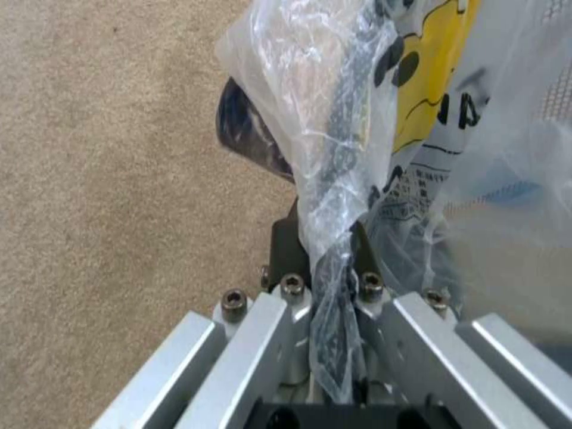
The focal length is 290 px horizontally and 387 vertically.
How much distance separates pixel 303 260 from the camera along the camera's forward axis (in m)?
0.11

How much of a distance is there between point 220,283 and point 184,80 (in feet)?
0.64

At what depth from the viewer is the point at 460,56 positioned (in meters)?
0.15

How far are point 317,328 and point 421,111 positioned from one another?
108mm

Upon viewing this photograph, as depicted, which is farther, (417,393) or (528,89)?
(528,89)

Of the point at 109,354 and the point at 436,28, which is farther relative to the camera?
the point at 109,354

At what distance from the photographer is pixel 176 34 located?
0.37 metres

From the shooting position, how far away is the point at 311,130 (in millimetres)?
99

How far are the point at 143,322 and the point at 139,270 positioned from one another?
4.1 cm

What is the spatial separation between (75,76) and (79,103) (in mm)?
29

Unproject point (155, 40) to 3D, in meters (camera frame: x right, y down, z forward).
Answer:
(-0.165, -0.167, 0.365)

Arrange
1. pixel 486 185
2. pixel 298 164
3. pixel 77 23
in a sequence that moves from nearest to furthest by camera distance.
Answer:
pixel 298 164 → pixel 486 185 → pixel 77 23

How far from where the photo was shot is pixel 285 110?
102mm

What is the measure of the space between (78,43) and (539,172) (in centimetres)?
47.1

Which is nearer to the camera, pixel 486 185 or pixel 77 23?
pixel 486 185

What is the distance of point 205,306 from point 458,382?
27.8cm

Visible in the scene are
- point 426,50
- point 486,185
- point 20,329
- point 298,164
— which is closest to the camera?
point 298,164

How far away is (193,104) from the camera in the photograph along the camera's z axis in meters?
0.35

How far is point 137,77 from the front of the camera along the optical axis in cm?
35.2

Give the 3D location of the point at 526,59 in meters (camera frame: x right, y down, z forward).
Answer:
(0.126, -0.061, 0.150)

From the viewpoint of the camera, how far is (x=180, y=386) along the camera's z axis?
0.229 feet

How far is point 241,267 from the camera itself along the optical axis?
31.7 centimetres

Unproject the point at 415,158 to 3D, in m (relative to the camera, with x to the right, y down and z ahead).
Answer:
(0.090, -0.029, 0.199)
